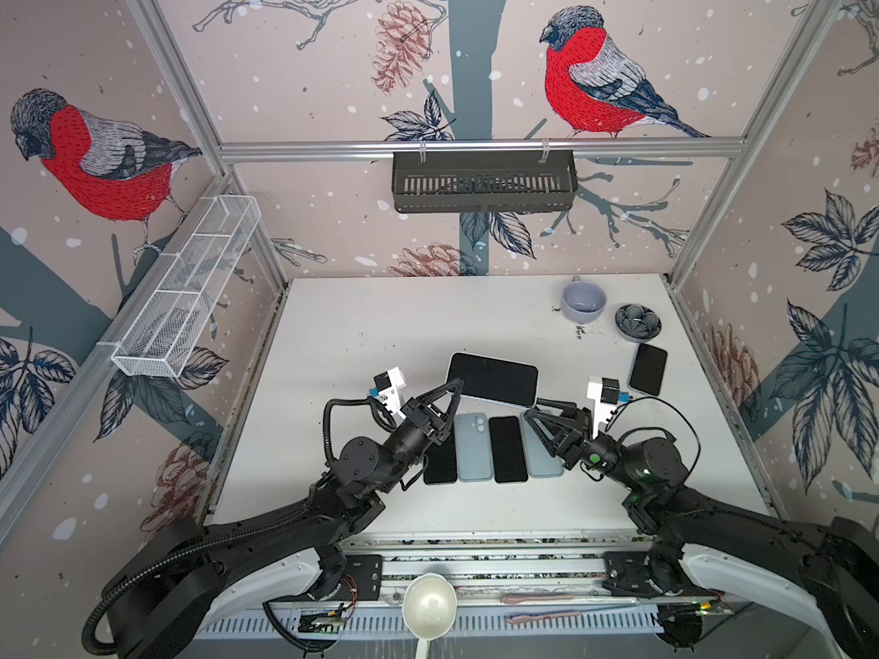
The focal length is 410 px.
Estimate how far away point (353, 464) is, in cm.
56.3
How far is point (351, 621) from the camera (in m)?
0.71
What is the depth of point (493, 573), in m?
0.76
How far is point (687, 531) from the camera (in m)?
0.58
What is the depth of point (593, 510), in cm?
83.1
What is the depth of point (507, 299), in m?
1.21
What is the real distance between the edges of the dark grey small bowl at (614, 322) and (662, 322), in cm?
11.7
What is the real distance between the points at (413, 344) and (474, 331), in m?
0.17
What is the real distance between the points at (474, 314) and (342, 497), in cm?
66.6
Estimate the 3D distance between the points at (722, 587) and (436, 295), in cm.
88.7
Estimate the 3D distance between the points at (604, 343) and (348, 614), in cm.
82.7
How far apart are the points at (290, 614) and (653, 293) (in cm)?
115.6
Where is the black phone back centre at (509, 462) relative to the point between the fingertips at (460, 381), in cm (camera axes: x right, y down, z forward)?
10.6, 20.4, 19.6
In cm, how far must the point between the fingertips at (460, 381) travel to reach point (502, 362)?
7.7
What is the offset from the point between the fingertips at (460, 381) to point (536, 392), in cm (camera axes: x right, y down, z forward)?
12.3, 1.5, -2.0
